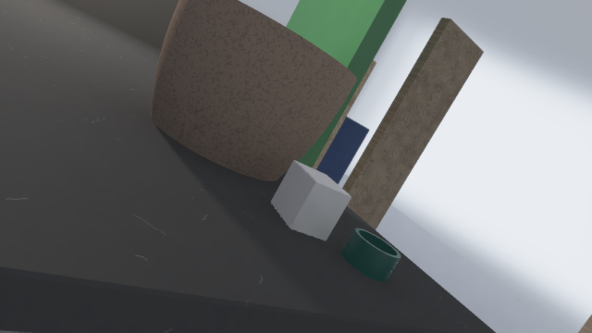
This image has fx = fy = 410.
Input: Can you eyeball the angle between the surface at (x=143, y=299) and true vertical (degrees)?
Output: roughly 0°
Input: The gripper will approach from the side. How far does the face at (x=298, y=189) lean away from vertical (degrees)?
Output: roughly 0°
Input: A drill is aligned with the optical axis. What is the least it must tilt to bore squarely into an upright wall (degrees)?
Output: roughly 9°
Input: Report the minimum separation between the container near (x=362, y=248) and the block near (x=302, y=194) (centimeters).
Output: roughly 1.9 centimeters
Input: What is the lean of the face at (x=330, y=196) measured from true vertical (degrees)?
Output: roughly 0°
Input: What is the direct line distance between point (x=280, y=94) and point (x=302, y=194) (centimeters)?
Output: roughly 11.9 centimeters
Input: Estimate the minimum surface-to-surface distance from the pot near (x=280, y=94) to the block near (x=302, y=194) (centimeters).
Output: roughly 5.2 centimeters
